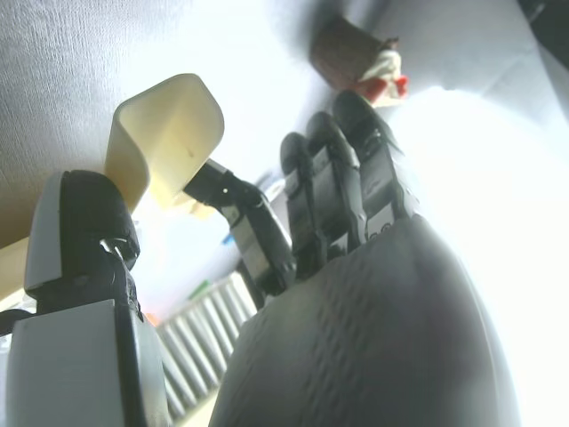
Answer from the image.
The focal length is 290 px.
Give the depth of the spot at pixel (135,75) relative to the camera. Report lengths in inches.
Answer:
5.3 inches
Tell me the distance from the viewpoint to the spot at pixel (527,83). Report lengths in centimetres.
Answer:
24.2 centimetres
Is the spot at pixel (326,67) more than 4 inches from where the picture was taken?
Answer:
Yes
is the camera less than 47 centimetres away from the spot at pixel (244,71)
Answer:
Yes
